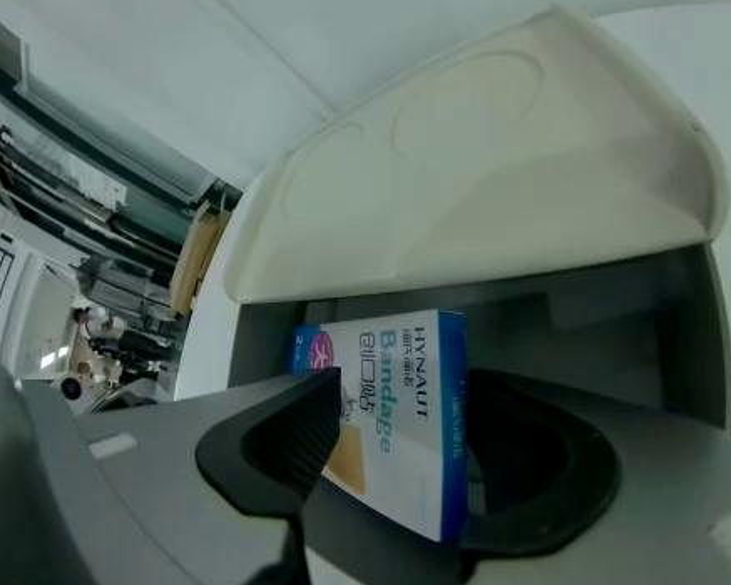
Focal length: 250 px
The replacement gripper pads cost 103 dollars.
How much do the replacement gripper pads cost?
103 dollars

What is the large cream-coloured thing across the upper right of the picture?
It is a cream-coloured flap or cover tilted open above a dark compartment.

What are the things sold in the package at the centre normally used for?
They are normally used to cover and protect small cuts and scrapes.

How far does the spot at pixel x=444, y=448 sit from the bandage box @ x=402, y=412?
0.8 inches

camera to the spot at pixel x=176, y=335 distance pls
96.0 inches

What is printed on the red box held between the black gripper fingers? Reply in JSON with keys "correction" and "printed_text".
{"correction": "The box is white and blue, not red.", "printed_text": "HYNAUT Bandage"}

